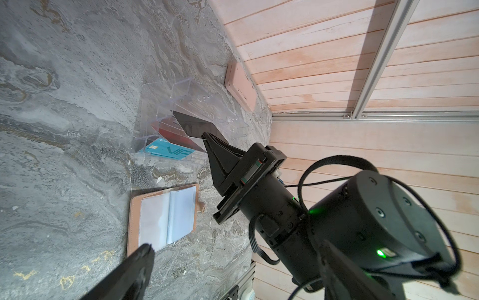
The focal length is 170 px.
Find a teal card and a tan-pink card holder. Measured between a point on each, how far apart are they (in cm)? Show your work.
Teal card: at (169, 150), depth ≈ 28.2 cm
Tan-pink card holder: at (164, 215), depth ≈ 30.1 cm
Difference in the image plane ≈ 11.0 cm
Depth difference = 30.1 - 28.2 = 1.9 cm
Distance = √(difference in the image plane² + depth difference²) = √(11.0² + 1.9²) = 11.2 cm
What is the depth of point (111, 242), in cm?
23.7
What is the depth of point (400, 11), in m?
0.33
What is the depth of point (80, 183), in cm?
20.0
